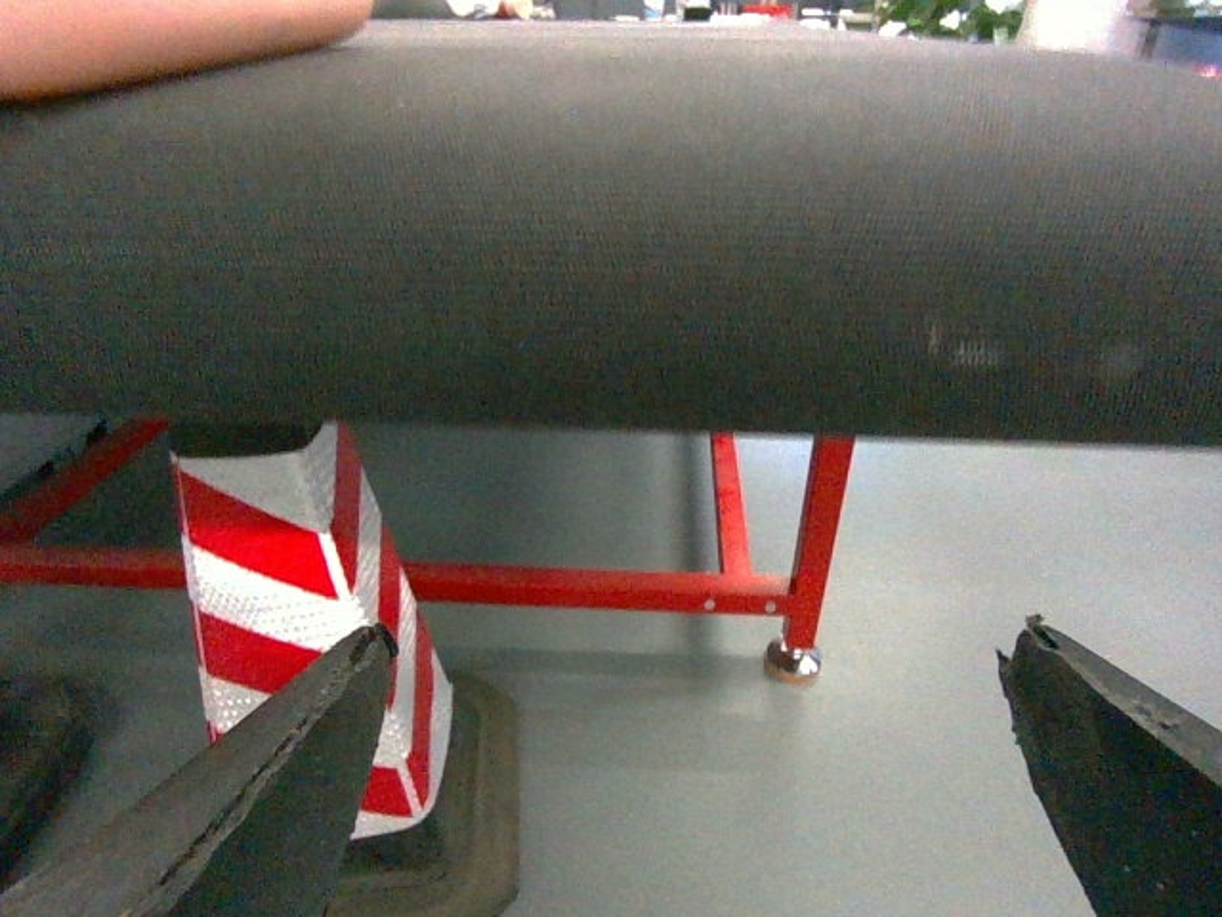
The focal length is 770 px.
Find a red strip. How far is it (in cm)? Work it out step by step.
Position in the image: (226, 526)
Edge pixels: (184, 506), (328, 573)
Span in the image = √((328 - 184)² + (573 - 506)²) = 159 px
Real span ≈ 12.0 cm
Depth = focal length · real span / span in the image = 770 · 12.0 / 159 = 58.1 cm
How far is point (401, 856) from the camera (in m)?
0.782
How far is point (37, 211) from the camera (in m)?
0.193
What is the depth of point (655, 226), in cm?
17.6
